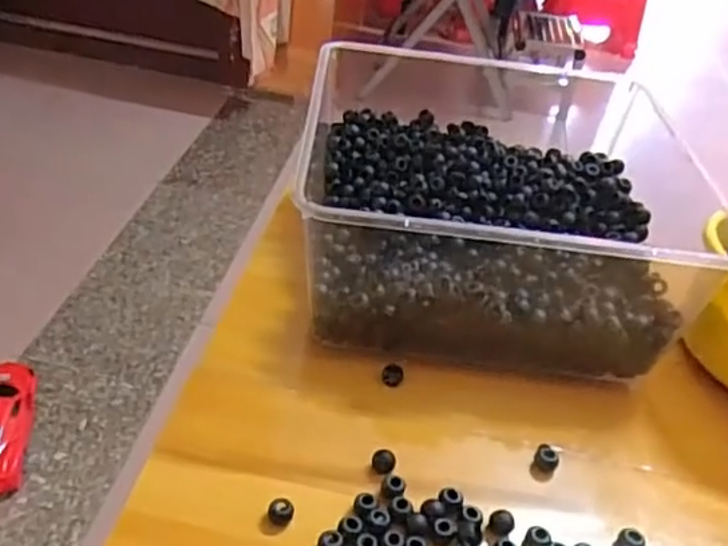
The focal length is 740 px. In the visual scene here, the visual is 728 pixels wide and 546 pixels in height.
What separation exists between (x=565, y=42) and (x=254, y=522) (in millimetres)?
2072

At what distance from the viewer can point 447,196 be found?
65.4cm

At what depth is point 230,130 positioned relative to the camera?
1.959m

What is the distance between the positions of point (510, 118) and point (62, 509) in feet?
5.440

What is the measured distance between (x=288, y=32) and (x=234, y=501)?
70.90 inches

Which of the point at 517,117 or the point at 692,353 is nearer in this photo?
the point at 692,353

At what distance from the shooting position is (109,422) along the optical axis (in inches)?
44.47

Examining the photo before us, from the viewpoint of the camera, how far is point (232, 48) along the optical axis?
2081 millimetres

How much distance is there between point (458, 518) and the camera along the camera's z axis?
457mm

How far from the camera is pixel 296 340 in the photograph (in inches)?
23.12

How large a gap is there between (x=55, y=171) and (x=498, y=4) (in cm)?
170.8

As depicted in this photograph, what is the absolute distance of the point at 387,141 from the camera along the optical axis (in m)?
0.696

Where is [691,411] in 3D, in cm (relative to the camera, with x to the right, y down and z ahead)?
(24.7, 10.5, 57.9)

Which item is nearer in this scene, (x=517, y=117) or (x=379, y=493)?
(x=379, y=493)

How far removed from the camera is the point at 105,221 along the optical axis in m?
1.654

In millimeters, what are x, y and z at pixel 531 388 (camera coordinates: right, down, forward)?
(132, 91, 595)

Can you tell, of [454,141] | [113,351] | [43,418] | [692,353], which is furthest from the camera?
[113,351]

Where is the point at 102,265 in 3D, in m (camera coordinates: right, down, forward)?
(-0.515, -0.015, 1.438)

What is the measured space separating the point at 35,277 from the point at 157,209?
0.958ft

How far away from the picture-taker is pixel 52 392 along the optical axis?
1157 mm

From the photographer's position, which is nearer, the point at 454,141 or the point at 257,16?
the point at 454,141

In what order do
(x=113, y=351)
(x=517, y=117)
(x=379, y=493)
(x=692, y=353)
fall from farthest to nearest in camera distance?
(x=517, y=117), (x=113, y=351), (x=692, y=353), (x=379, y=493)

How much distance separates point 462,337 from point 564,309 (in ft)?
0.245
